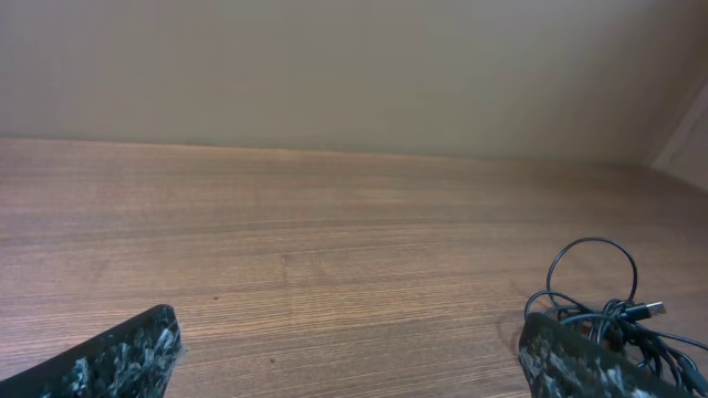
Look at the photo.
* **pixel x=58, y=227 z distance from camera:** 359 mm
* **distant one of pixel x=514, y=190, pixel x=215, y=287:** Pixel x=514, y=190
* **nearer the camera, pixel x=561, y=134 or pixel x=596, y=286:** Pixel x=596, y=286
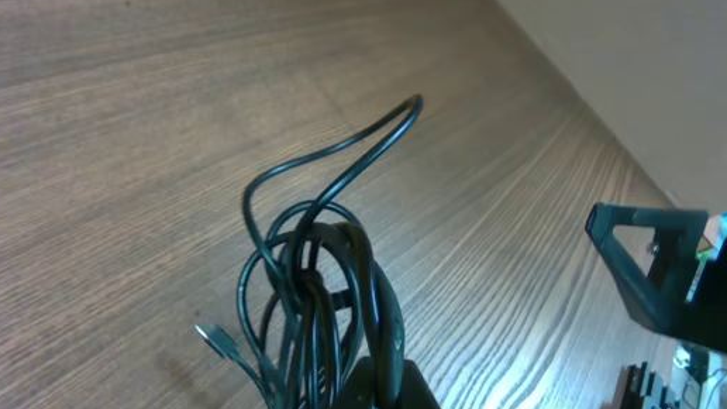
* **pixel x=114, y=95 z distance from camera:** 326 mm
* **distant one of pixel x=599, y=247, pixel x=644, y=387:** Pixel x=644, y=387
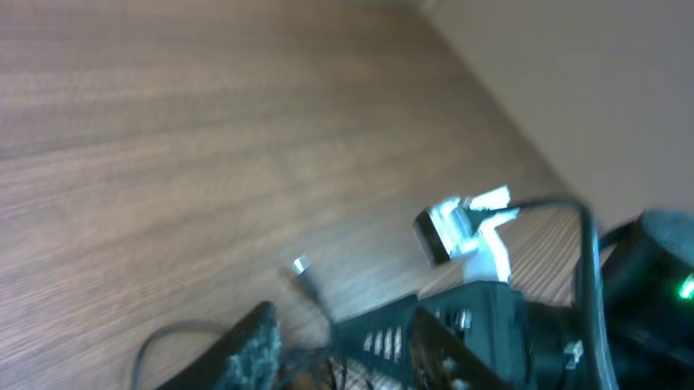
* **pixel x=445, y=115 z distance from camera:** 627 mm
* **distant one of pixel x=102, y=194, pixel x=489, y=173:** Pixel x=489, y=173
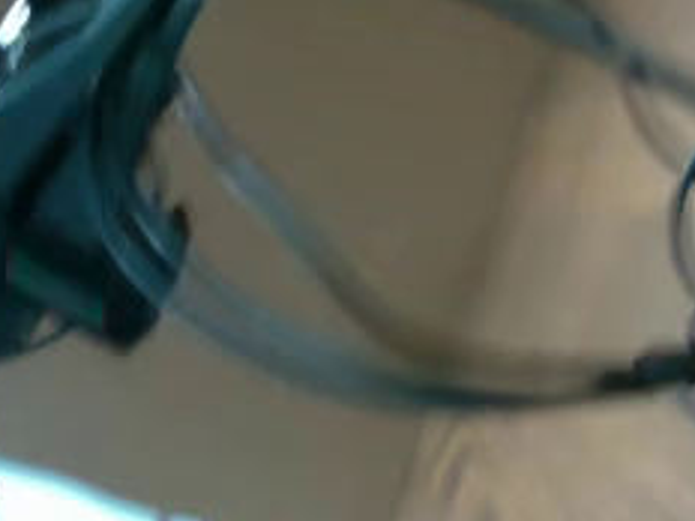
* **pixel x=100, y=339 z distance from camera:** 284 mm
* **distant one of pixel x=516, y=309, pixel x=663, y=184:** Pixel x=516, y=309
